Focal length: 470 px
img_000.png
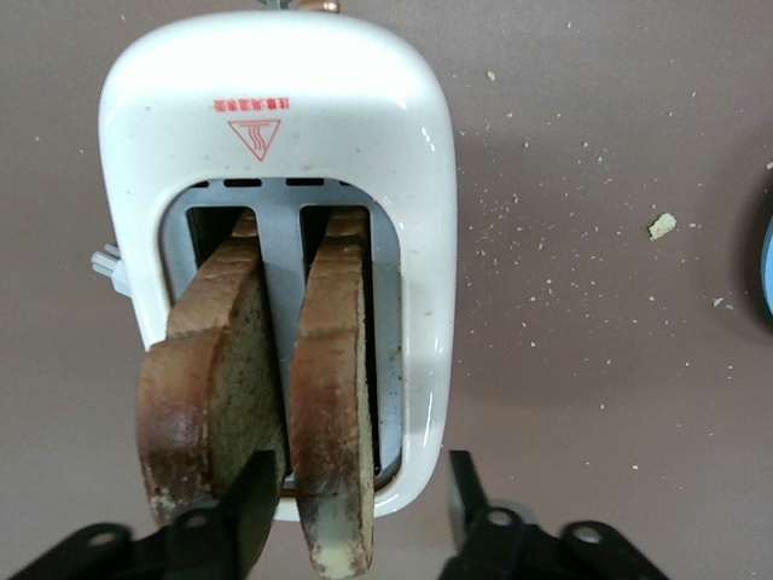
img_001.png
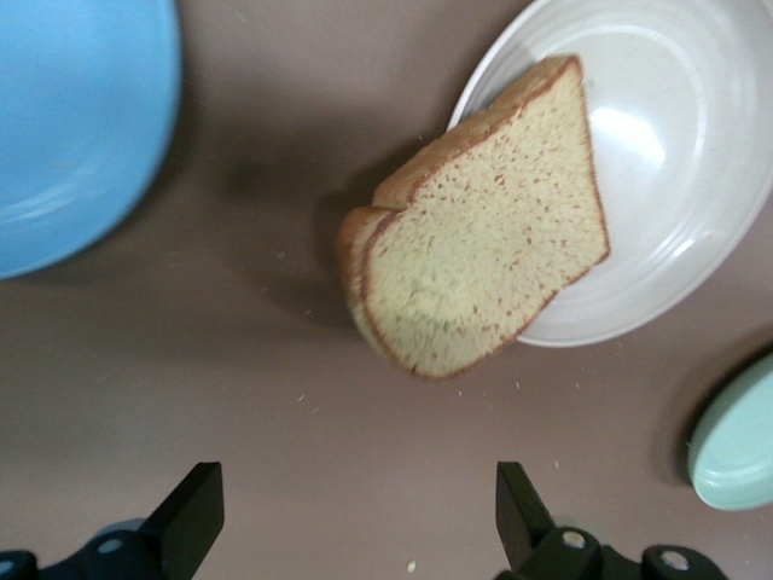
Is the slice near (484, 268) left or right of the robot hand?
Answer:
Right
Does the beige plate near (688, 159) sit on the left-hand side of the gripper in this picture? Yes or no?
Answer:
No
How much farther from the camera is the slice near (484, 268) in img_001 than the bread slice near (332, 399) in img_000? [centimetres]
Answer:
9.5 cm
